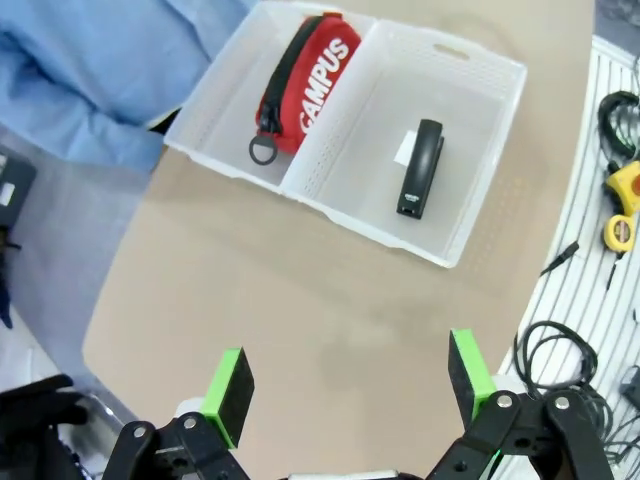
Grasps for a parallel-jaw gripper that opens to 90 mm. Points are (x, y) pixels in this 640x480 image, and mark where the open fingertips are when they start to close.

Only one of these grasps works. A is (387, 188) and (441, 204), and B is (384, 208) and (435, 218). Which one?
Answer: A

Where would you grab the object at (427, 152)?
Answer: [[401, 167], [439, 178]]

